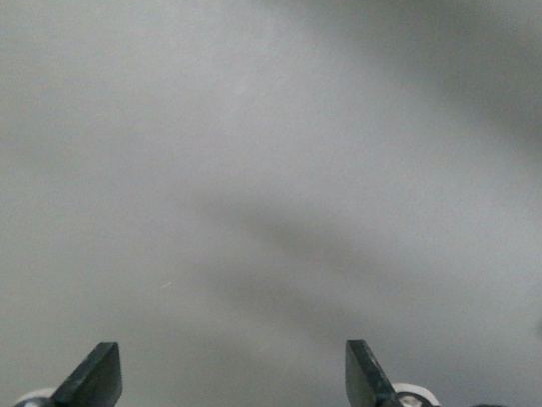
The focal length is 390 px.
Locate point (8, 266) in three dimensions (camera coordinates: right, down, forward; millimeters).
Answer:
(-353, 85, 502)

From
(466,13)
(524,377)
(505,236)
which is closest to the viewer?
(466,13)

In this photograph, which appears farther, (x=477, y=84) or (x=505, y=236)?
(x=505, y=236)

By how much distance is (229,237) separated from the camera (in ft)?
1.630

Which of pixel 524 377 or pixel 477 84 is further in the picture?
pixel 524 377

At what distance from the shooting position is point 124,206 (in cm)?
48.8

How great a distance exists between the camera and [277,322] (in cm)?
52.1

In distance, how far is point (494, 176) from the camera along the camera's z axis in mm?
482

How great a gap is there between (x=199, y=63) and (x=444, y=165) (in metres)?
0.318

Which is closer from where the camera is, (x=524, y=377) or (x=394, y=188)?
(x=394, y=188)

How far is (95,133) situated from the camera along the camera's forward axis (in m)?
0.468

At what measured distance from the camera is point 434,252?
502mm

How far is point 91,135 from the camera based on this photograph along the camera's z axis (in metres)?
0.468

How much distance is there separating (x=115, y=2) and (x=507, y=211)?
532mm

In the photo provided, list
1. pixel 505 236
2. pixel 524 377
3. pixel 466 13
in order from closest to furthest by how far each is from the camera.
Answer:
pixel 466 13 → pixel 505 236 → pixel 524 377

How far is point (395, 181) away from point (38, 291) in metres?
0.494

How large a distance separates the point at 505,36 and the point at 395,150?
0.556ft

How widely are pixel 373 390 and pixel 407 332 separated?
1.501 ft

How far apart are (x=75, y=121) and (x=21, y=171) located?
0.320 feet

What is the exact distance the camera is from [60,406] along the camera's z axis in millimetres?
108

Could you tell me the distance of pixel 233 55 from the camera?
452 mm

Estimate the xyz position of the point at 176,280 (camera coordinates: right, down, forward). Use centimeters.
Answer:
(-12.6, 10.3, 50.8)

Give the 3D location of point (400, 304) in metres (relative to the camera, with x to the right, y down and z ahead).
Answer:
(0.174, 0.136, 0.517)
